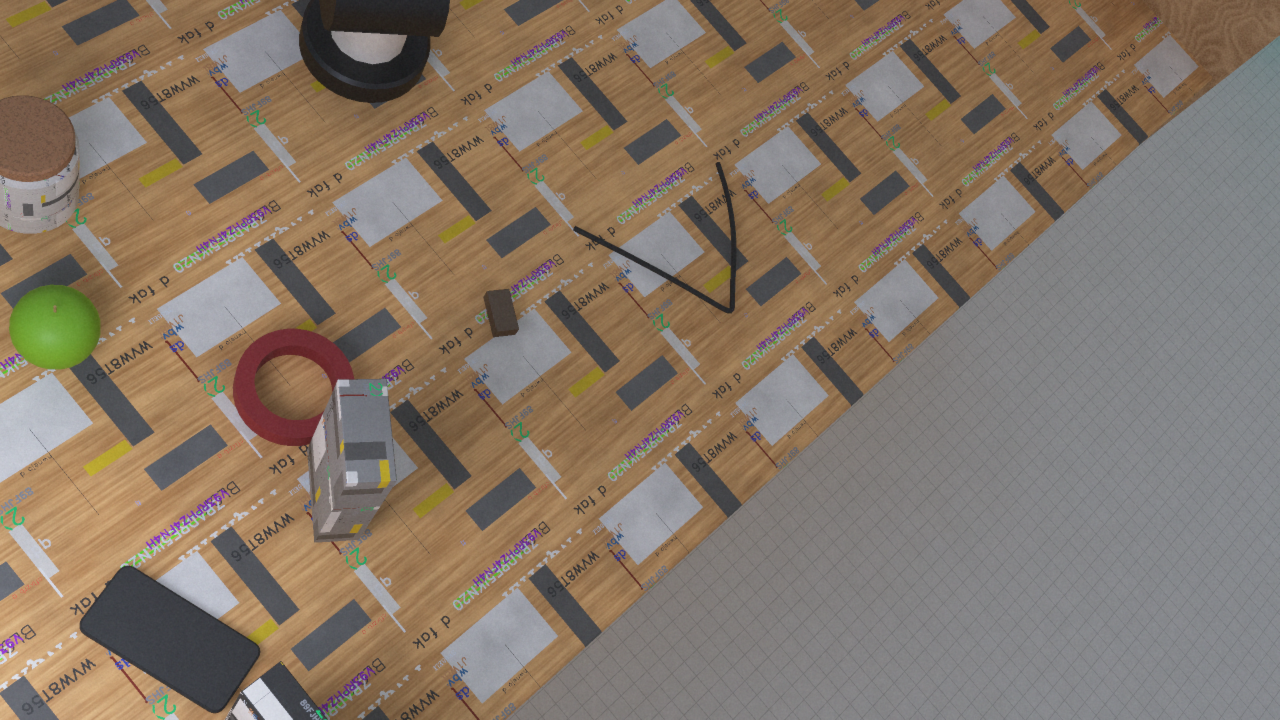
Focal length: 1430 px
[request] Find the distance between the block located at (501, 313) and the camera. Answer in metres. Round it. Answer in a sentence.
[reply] From the lens, the block located at (501, 313) is about 1.5 m away.
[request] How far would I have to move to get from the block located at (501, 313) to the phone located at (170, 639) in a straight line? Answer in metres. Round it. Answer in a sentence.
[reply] The real-world distance between the block located at (501, 313) and the phone located at (170, 639) is approximately 0.5 m.
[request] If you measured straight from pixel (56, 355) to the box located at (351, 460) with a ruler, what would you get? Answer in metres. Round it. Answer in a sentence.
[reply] Pixel (56, 355) and the box located at (351, 460) are 0.3 m apart.
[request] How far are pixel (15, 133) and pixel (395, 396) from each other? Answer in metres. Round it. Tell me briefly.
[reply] Straight-line distance, pixel (15, 133) to pixel (395, 396): 0.4 m.
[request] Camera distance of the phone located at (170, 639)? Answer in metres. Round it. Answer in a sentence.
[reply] The phone located at (170, 639) is at a depth of 1.2 m.
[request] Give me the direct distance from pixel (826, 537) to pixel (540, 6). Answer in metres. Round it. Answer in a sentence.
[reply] Going straight from pixel (826, 537) to pixel (540, 6) covers 1.1 m.
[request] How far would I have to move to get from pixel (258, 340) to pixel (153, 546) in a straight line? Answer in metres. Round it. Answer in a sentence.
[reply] The segment joining pixel (258, 340) and pixel (153, 546) has a length of 0.2 m.
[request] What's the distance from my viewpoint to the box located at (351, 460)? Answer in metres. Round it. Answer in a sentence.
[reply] From where the picture was taken, the box located at (351, 460) is about 1.2 m away.
